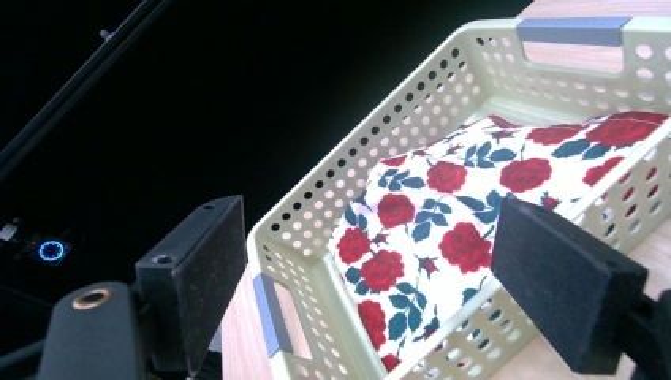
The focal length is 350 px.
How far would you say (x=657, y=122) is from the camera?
0.203 meters

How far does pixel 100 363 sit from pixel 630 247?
0.256 m

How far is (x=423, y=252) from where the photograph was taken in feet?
0.837

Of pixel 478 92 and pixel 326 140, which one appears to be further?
pixel 326 140

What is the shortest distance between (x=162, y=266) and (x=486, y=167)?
26.2 centimetres

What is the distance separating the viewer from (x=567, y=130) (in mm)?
251

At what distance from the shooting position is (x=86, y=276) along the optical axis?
40.34 inches

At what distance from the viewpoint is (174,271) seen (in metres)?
0.063

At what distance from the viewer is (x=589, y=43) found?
0.225 m

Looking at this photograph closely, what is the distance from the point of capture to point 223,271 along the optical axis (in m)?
0.084

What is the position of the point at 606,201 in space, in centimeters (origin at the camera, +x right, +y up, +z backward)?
(13.2, -0.6, -16.6)

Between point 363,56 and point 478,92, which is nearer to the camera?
point 478,92

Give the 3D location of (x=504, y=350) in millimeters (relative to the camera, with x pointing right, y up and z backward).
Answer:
(98, -93, -198)

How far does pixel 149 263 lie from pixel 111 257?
1.188m

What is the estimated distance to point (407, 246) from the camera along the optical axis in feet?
0.870

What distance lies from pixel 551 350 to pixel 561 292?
0.163 m

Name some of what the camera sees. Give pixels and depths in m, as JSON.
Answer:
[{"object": "cloth", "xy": [442, 214], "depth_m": 0.260}]

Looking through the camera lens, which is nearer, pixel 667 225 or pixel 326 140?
pixel 667 225
